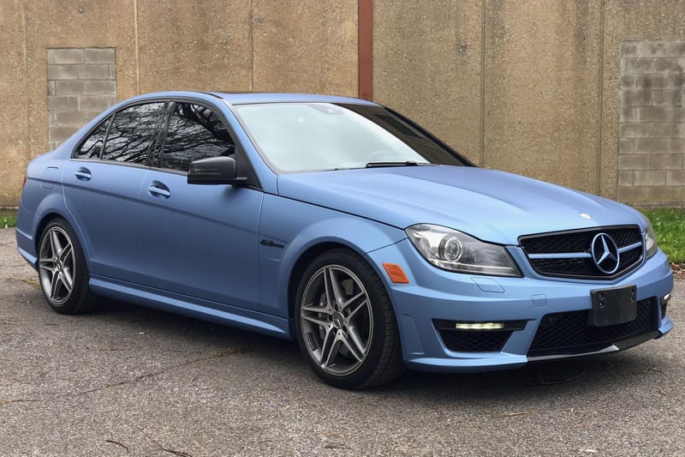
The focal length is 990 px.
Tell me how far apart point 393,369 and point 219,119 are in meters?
1.94

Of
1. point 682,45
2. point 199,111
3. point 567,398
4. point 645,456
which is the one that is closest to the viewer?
point 645,456

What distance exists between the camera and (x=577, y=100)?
554 inches

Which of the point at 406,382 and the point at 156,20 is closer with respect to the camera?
the point at 406,382

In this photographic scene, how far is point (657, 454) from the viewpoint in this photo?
383 cm

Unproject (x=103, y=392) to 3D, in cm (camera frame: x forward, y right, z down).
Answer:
(481, -116, 79)

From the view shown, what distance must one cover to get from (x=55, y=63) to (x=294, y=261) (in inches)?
424

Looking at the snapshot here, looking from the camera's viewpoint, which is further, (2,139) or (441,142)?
(2,139)

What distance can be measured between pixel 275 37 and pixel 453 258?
34.1ft

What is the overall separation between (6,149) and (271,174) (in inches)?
419

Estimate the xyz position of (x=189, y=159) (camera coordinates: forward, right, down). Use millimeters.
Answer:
(5812, -897, -402)

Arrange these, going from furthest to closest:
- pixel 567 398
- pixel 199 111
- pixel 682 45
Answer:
pixel 682 45 → pixel 199 111 → pixel 567 398

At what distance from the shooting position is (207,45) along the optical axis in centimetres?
1436

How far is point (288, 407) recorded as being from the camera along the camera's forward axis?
178 inches

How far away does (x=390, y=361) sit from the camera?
15.1 feet

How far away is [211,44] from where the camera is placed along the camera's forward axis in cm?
1436

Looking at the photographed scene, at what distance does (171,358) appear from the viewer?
550 centimetres

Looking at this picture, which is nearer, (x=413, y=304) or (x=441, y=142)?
(x=413, y=304)

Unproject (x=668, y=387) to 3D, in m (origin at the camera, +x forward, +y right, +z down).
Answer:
(4.84, 1.59, 0.77)

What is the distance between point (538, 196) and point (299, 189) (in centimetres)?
122

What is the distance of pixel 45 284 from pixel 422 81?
27.5 feet

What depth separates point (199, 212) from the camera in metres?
5.51

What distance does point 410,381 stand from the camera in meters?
4.97
